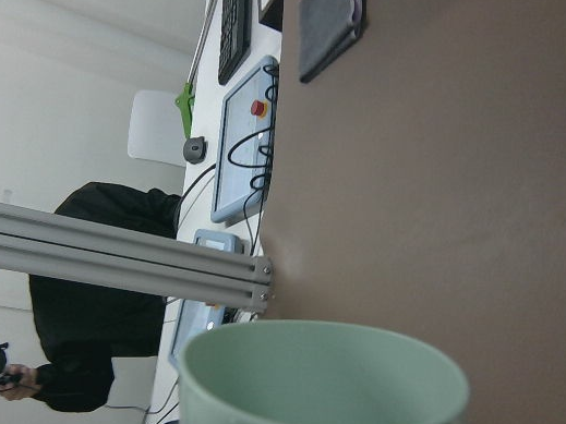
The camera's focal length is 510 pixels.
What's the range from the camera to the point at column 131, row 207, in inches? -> around 61.0 inches
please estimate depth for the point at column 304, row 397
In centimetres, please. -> around 16.6 centimetres
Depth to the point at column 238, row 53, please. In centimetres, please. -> around 116.5 centimetres
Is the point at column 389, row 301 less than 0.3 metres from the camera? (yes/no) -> no
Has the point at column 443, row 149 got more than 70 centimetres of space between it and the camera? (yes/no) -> no
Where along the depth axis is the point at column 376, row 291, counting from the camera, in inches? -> around 18.3 inches
